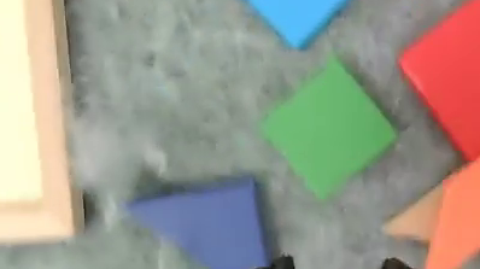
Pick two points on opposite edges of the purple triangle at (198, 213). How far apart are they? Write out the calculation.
Physical size ≈ 3.0 cm
Opposite edges: (195, 184), (205, 265)
Apparent size = √((205 - 195)² + (265 - 184)²) = 82 px
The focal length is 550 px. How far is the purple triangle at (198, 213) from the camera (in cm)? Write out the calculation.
Depth = focal length · physical size / apparent size = 550 · 3.0 / 82 = 20.1 cm
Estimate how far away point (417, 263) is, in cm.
20.1
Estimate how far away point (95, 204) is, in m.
0.201
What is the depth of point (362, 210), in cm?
20.0
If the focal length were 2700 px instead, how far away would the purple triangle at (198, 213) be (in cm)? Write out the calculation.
Depth = focal length · physical size / apparent size = 2700 · 3.0 / 82 = 98.8 cm
